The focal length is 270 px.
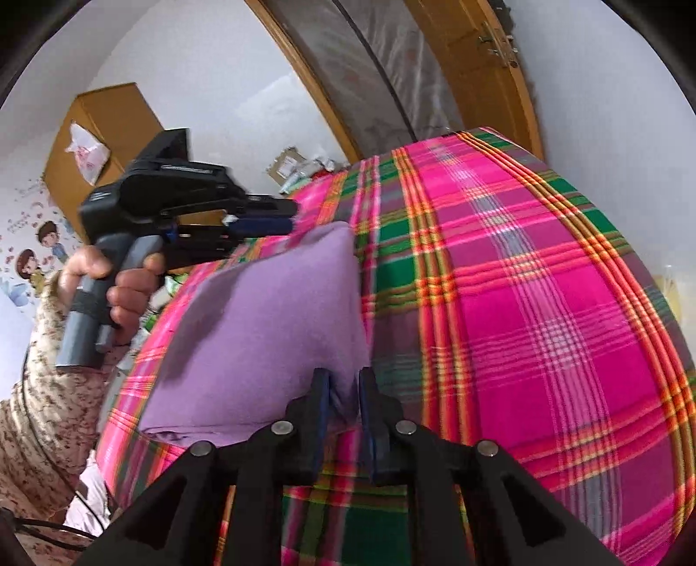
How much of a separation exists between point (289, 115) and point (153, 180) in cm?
153.6

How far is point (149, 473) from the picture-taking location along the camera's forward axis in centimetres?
18.4

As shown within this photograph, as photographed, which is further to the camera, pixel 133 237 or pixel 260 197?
pixel 260 197

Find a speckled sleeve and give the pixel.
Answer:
(47, 392)

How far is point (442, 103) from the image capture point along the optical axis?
134.4 centimetres

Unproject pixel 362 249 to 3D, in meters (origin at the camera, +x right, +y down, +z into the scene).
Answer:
(0.018, -0.059, 0.276)

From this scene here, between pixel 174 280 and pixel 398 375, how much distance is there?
113.9 centimetres

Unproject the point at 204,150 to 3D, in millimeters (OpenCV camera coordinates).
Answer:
(-938, -1028, 1379)

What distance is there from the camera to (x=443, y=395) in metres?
0.132

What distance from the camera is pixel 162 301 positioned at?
3.352 feet

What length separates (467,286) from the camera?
6.92 inches

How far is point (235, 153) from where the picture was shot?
1413 mm

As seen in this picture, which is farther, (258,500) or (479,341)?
(479,341)

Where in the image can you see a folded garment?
[260,330]

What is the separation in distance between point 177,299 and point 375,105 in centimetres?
169.3

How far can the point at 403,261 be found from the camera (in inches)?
9.04

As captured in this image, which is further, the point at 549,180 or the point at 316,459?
the point at 549,180

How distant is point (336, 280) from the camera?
0.176 metres

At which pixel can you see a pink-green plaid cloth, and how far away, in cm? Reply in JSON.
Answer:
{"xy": [522, 304], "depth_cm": 14.3}

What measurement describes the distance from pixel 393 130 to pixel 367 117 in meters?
0.199
